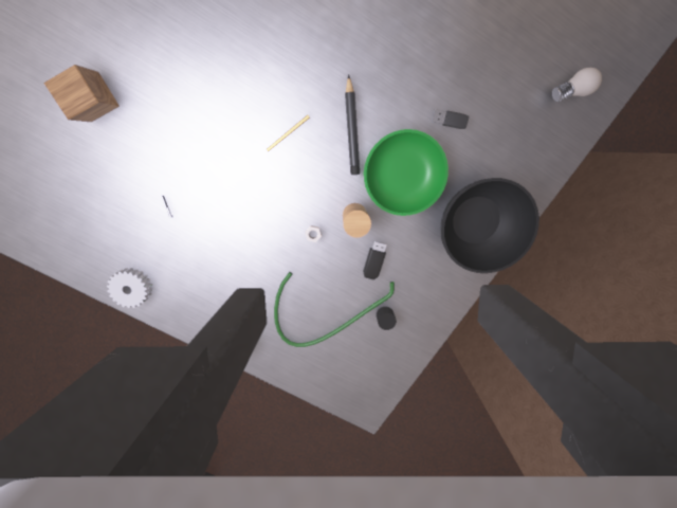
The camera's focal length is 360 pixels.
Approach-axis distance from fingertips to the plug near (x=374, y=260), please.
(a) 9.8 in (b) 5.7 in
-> (a) 9.8 in
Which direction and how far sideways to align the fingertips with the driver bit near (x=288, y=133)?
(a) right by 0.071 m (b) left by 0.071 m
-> (b) left by 0.071 m
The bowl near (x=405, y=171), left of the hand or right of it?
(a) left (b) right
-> (b) right
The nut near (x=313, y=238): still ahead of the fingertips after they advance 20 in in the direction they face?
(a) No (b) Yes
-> (a) No
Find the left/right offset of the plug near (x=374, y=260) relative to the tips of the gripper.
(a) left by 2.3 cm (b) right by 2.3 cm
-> (b) right by 2.3 cm
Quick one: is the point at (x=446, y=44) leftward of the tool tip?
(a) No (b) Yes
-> (a) No
